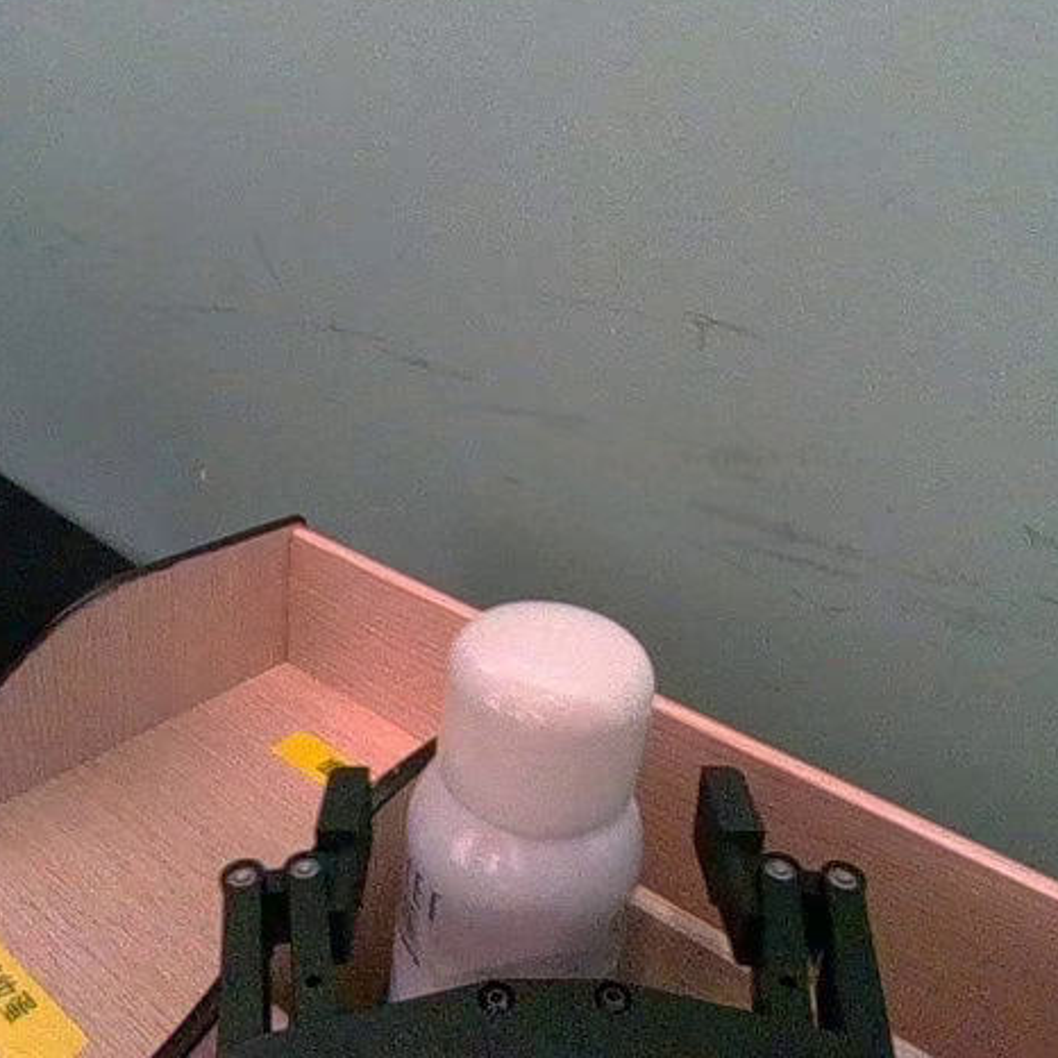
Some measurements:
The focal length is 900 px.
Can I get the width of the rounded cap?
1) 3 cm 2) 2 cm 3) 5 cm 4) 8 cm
1)
